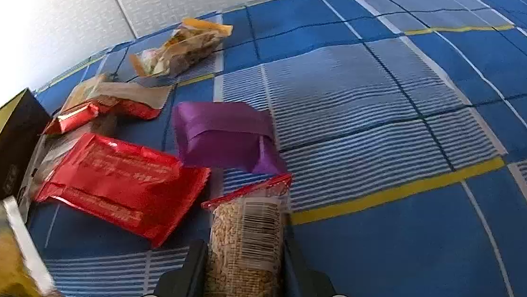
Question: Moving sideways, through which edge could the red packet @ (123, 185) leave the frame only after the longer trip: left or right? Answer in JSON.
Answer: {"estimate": "right"}

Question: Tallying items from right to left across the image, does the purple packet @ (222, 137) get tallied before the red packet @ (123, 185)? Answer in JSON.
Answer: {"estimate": "yes"}

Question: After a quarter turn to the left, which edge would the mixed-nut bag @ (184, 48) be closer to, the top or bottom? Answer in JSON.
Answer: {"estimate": "bottom"}

